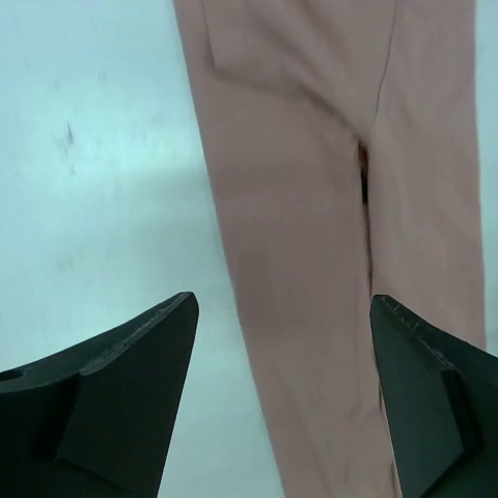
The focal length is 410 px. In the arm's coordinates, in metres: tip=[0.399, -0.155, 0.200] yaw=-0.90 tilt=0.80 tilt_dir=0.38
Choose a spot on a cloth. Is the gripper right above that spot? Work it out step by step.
Cloth: pixel (301, 83)
Going straight down, the gripper lands at: (229, 251)
Offset right in the image ≈ 0.056 m
Offset up in the image ≈ 0.129 m
Image right, in the arm's axes = (cos(yaw), sin(yaw)) = (cos(-0.90), sin(-0.90)) = (0.622, -0.783)
Image up, in the arm's axes = (-sin(yaw), cos(yaw)) = (0.783, 0.622)
Move = offset right · image right + offset up · image up = 0.056 · (0.622, -0.783) + 0.129 · (0.783, 0.622) = (0.136, 0.036) m
Target = tip + move = (0.399, -0.155) + (0.136, 0.036) = (0.535, -0.119) m
Length of the move = √(0.136² + 0.036²) = 0.141 m
Lined up (within 0.02 m)? 0.141 ≥ 0.02, so no
